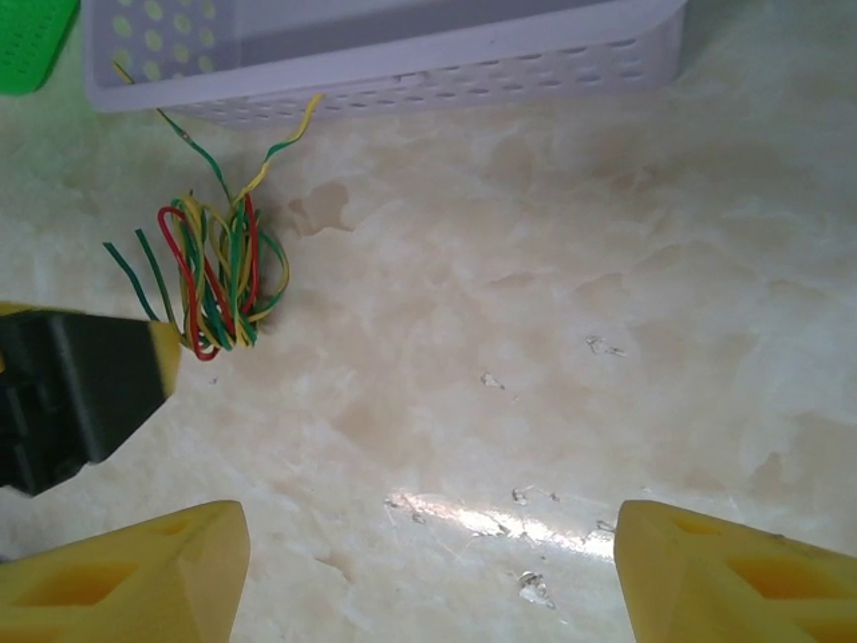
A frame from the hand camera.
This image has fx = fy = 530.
Where is the lilac perforated plastic basket at 272,39 left-right relative to the gripper fingers, and how far?
=> Left 3.4 inches
How far does the hand have to reach forward to get level with the lilac perforated plastic basket at 272,39?
=> Approximately 10.3 inches
How much do I need to move up or down, in my own frame, to center the gripper on the lilac perforated plastic basket at 272,39?
=> Up 3.5 inches
